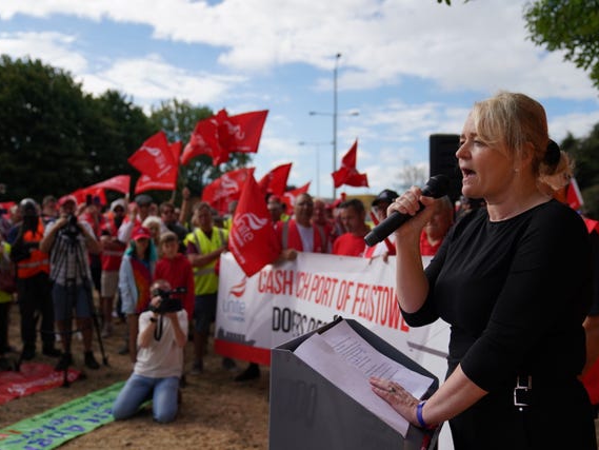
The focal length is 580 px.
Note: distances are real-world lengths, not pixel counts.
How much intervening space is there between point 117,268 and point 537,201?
8.99 m

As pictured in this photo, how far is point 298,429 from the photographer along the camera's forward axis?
5.34 feet

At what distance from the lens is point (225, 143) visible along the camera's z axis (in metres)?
9.54

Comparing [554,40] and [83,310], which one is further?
[554,40]

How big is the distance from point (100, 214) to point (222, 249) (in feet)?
19.0

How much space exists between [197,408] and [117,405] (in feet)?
2.76

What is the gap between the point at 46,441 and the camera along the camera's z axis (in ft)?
16.1

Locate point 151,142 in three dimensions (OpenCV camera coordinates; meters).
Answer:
(-2.64, -1.46, 10.23)

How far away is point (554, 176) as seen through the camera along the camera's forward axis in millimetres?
1674

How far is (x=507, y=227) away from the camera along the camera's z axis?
1.59m

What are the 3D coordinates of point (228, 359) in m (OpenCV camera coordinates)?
(-0.92, 1.77, 7.56)

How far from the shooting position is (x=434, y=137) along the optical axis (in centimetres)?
383

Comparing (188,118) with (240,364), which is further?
(188,118)

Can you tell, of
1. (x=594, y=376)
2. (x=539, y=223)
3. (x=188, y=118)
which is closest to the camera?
(x=539, y=223)

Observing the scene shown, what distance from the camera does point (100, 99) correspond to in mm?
44777

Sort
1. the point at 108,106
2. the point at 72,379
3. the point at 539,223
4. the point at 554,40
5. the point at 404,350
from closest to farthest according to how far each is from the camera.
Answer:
1. the point at 539,223
2. the point at 404,350
3. the point at 72,379
4. the point at 554,40
5. the point at 108,106

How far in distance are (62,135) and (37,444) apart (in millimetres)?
34295

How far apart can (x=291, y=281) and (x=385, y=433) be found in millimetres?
4738

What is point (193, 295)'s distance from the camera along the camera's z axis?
277 inches

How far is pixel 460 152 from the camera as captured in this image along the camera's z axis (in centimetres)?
163

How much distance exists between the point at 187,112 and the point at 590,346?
6248 centimetres

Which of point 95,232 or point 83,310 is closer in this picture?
point 83,310

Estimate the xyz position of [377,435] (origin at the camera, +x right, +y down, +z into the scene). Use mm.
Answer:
(205, 554, 1520)
